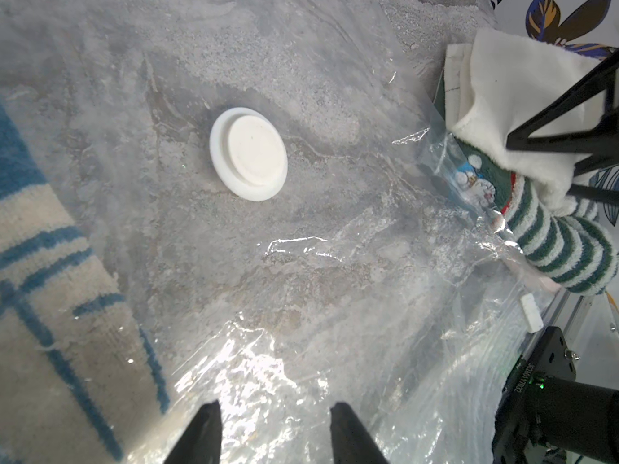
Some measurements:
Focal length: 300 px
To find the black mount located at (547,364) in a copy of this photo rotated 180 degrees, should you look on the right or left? left
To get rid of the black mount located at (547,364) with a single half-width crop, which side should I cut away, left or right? right
